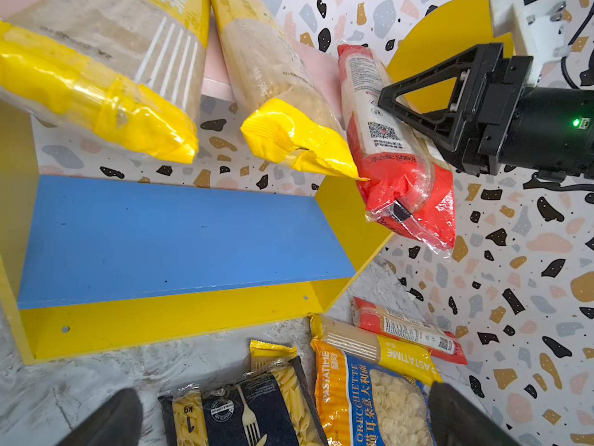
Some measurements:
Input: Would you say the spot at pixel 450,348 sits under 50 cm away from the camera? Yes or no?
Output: no
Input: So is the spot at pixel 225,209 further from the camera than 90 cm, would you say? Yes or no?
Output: no
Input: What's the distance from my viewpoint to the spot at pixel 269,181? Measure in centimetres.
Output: That's 76.7 cm.
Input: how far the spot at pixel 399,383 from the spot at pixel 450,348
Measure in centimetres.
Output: Around 21.4 cm.
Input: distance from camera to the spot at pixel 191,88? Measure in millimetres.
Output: About 170 mm.
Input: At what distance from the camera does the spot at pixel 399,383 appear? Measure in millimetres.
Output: Looks like 563 mm.
